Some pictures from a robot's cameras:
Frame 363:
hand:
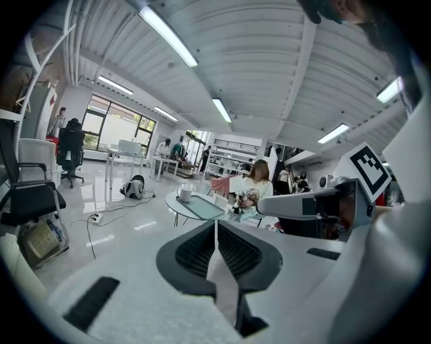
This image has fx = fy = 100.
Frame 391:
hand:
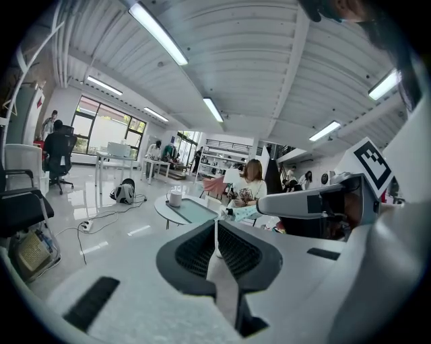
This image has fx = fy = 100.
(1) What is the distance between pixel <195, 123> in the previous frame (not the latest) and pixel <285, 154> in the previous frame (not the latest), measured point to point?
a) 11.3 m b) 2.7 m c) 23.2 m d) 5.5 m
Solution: d
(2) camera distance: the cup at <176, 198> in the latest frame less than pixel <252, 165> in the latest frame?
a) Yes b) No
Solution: a
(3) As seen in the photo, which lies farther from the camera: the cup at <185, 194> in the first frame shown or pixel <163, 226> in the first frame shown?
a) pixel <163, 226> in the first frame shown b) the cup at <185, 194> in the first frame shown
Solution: a
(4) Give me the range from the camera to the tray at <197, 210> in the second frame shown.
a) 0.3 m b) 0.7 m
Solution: b
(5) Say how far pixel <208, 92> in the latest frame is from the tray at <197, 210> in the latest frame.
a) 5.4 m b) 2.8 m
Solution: b
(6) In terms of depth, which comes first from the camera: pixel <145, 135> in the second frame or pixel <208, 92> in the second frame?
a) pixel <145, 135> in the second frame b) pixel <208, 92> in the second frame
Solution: b
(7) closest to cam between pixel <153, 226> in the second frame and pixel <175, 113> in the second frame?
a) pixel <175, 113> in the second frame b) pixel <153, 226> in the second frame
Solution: b
